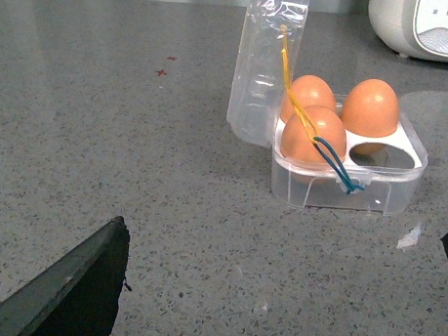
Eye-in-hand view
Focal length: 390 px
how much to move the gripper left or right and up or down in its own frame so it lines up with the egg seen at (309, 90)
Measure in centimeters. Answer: 3.2 cm to the right, then 3.1 cm down
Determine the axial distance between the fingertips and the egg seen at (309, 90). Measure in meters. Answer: 0.178 m
